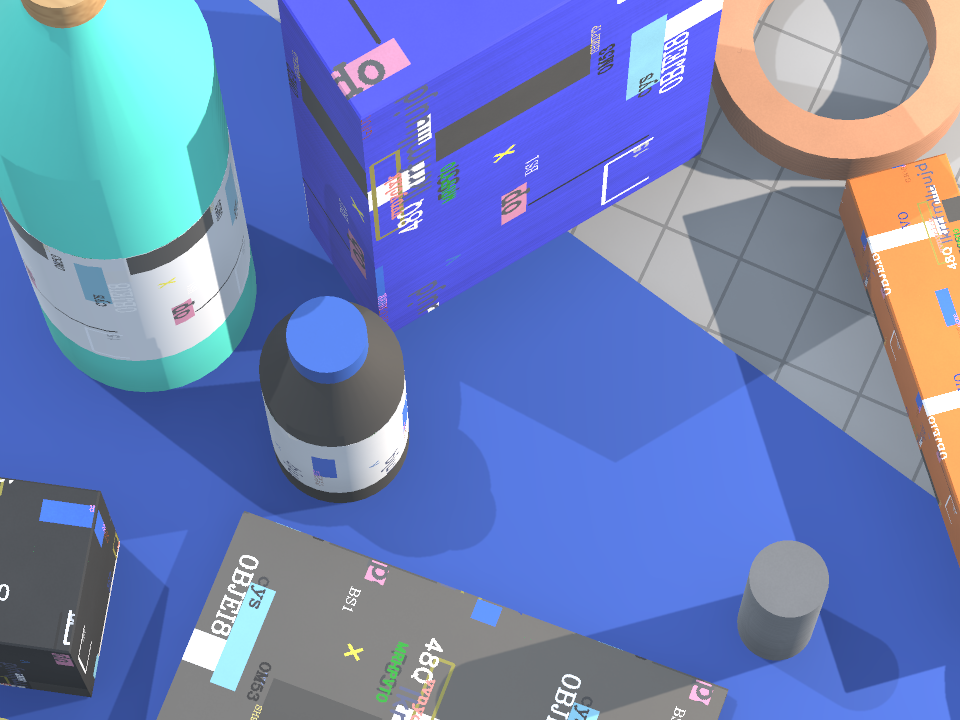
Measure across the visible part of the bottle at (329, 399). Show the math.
Real size ≈ 5.3 cm
Endpoints: (265, 406), (405, 392)
Size in the image = √((405 − 265)² + (406 − 392)²) = 141 px
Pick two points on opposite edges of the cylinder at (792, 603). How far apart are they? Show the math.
Real size ≈ 3.0 cm
Endpoints: (745, 588), (819, 612)
Size in the image = √((819 − 745)² + (612 − 588)²) = 78 px
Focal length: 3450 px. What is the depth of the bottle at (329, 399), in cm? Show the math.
Depth = focal length × real size / size in the image = 3450 × 5.3 / 141 = 129.7 cm
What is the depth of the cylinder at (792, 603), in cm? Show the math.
Depth = focal length × real size / size in the image = 3450 × 3.0 / 78 = 132.7 cm
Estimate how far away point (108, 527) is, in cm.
134.4
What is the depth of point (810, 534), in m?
1.381
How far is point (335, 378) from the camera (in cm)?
127.6
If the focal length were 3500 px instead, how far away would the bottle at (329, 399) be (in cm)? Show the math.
Depth = focal length × real size / size in the image = 3500 × 5.3 / 141 = 131.6 cm
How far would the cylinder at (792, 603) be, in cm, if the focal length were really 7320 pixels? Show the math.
Depth = focal length × real size / size in the image = 7320 × 3.0 / 78 = 281.5 cm
